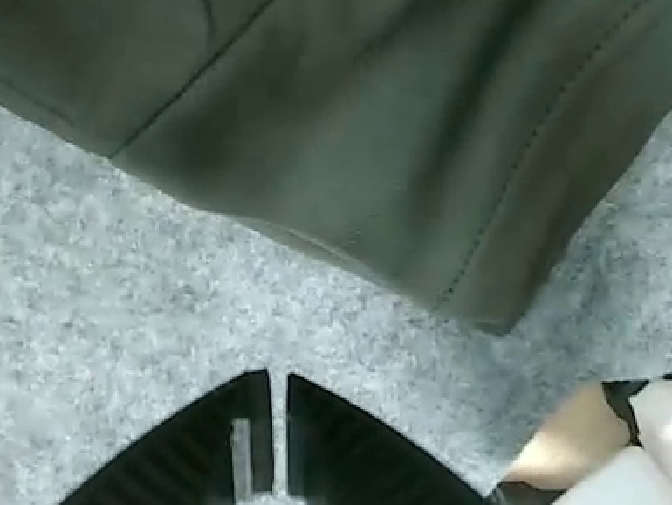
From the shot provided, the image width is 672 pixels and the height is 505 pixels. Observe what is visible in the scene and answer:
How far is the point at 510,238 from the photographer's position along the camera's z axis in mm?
188

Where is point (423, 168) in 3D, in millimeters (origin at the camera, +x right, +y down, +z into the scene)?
(19, -19, 175)

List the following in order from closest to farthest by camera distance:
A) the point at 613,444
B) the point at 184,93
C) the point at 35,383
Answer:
1. the point at 184,93
2. the point at 35,383
3. the point at 613,444

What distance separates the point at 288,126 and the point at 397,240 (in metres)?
0.038

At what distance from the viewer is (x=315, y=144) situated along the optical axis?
168mm

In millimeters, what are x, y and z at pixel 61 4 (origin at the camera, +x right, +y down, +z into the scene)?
(-51, -46, 146)

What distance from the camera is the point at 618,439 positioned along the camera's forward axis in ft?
0.760

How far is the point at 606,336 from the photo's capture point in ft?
0.672

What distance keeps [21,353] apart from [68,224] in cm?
3.6

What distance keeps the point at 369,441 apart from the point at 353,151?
75 millimetres

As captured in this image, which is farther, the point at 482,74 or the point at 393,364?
the point at 393,364

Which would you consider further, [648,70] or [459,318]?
[459,318]

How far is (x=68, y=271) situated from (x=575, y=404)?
140 millimetres

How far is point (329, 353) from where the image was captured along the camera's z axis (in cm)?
19.4

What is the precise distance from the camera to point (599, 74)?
0.562 ft

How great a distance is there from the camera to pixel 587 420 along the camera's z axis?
225 mm

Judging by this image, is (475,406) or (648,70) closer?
(648,70)

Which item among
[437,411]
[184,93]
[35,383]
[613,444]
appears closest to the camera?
[184,93]

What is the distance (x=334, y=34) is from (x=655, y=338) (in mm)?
117

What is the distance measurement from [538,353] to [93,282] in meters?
0.112

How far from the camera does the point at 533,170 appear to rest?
18.0 centimetres

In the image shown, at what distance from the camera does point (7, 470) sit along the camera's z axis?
0.641ft

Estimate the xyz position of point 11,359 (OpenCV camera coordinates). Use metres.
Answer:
(-0.075, 0.025, 0.181)
